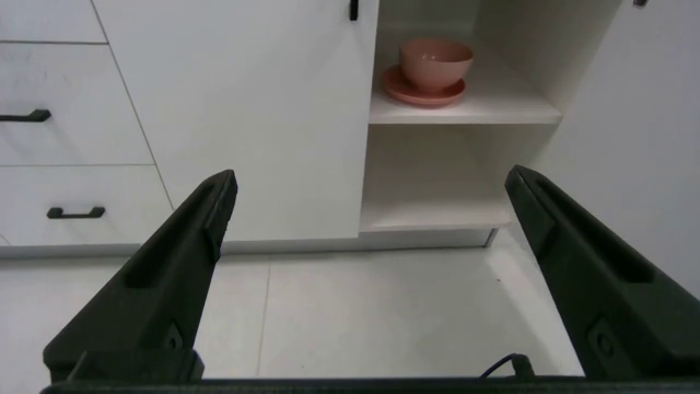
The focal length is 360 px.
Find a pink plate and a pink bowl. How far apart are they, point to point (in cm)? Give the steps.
Pink plate: at (399, 89), depth ≈ 68.0 cm
Pink bowl: at (435, 70), depth ≈ 64.9 cm
Offset in the image plane ≈ 6.5 cm
Depth offset = 68.0 - 64.9 = 3.1 cm
Total distance = √(offset in the image plane² + depth offset²) = √(6.5² + 3.1²) = 7.2 cm
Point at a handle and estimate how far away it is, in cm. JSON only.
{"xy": [55, 213], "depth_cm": 69.0}
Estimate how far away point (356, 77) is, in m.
0.565
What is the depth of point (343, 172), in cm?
68.2
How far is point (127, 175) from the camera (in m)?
0.656
